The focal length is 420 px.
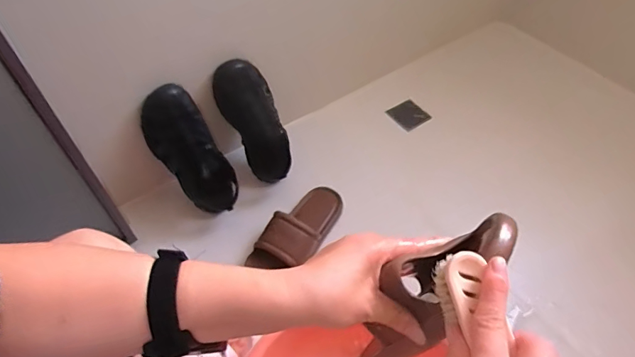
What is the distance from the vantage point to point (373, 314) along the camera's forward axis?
34.0cm

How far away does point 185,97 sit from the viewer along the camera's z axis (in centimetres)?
84.8

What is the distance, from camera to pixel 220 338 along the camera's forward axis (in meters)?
0.33

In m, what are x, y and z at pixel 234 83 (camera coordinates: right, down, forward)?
(-0.182, -0.208, 0.920)

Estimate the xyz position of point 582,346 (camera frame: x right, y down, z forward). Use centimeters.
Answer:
(54.8, 34.7, 86.5)

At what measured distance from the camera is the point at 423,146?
1.18 m

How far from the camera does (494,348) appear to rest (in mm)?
256

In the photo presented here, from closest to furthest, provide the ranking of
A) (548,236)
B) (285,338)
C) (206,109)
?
(285,338) < (206,109) < (548,236)

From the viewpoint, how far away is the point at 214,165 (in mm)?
850

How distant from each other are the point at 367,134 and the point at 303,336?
0.61m

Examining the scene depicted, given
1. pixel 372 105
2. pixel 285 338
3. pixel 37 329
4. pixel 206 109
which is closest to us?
pixel 37 329

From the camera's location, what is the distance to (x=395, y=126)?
3.946ft

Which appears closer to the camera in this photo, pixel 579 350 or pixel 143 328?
pixel 143 328

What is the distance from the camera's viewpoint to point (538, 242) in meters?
1.04

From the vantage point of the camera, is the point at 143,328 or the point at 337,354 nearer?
the point at 143,328

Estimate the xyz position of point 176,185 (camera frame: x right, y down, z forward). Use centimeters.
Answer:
(-35.0, 1.7, 104.1)

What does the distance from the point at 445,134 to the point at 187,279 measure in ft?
3.32

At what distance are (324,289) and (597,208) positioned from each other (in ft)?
4.50

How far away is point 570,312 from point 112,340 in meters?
0.94

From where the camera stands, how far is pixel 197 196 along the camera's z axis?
3.093ft

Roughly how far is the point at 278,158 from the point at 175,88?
26.1cm

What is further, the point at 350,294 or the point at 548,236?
the point at 548,236

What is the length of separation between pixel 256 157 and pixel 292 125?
0.824ft
